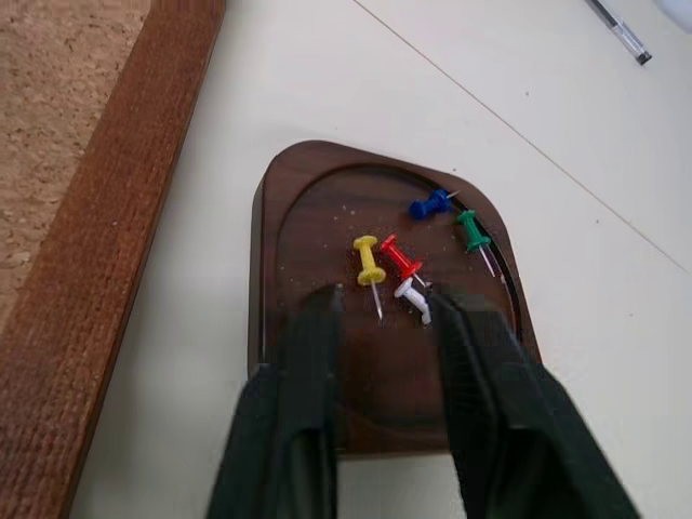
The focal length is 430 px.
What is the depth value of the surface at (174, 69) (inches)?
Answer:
4.4 inches.
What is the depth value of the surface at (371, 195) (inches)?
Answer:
5.6 inches.
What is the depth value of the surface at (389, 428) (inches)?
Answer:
3.9 inches.
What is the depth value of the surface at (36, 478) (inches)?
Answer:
2.6 inches.
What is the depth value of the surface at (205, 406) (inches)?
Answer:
3.7 inches.
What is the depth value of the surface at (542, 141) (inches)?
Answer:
8.7 inches.
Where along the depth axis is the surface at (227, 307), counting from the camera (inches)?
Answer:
4.2 inches.
